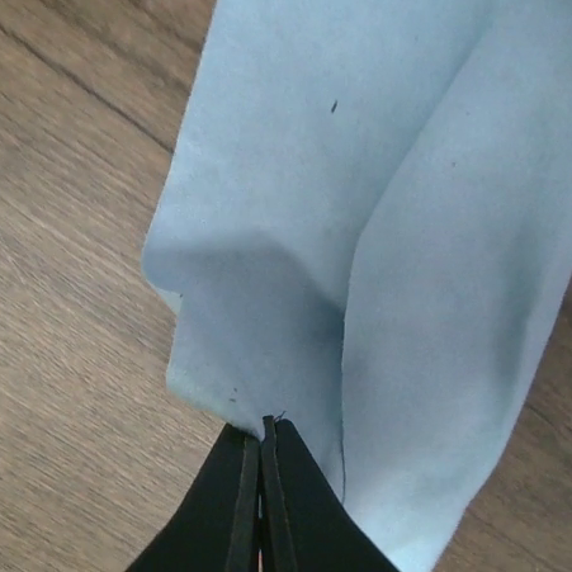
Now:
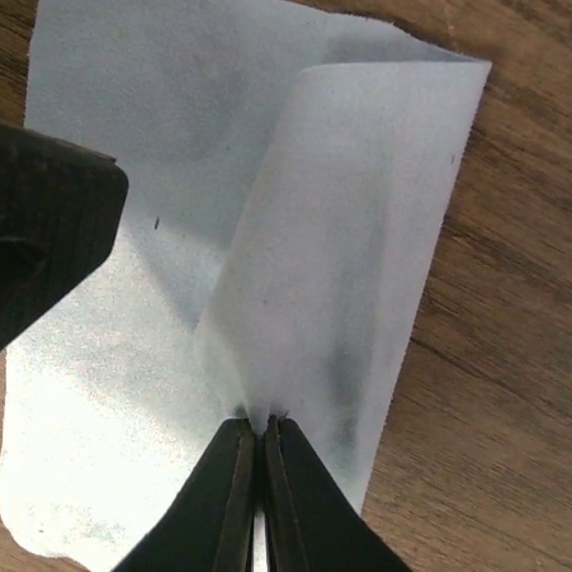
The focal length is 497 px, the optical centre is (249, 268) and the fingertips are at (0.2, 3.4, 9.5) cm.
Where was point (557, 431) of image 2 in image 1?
out of view
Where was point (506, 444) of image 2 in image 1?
[527, 462]
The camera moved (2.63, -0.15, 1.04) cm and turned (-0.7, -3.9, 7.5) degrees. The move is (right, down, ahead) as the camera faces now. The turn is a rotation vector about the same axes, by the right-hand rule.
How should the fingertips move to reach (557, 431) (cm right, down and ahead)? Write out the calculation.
In image 1: out of view, so can't triangulate
Depth by eye ≈ 10.0 cm
Right of the camera = (x - centre x) * depth / focal length = (557 - 249) * 10.0 / 497 = 6.2 cm
Down from the camera = (y - centre y) * depth / focal length = (431 - 268) * 10.0 / 497 = 3.3 cm
From the fingertips = (right, down, depth) - fingertips = (6.2, 3.3, 10.0) - (0.2, 3.4, 9.5) = (6.0, -0.1, 0.5) cm
Would the fingertips close on that exact spot? no
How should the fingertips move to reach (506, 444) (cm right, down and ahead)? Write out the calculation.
In image 1: (527, 462)
Lens distortion: small
Without the rotation = (527, 462) rotated by (0.7, 3.9, -7.5) degrees = (596, 422)
Disparity in x = 596 - 506 = 90 px
Pixels from centre = 596 - 249 = 347 px
Depth = (focal length * move right - pixels from centre * move ahead) / disparity = (497 * 2.63 - 347 * 1.04) / 90 = (1307.11 - 360.88) / 90 = 946.23 / 90 = 10.5 cm
Right of the camera = (x - centre x) * depth / focal length = (506 - 249) * 10.5 / 497 = 5.4 cm
Down from the camera = (y - centre y) * depth / focal length = (444 - 268) * 10.5 / 497 = 3.7 cm
From the fingertips = (right, down, depth) - fingertips = (5.4, 3.7, 10.5) - (0.2, 3.4, 9.5) = (5.2, 0.3, 1.0) cm
Would the fingertips close on that exact spot? no
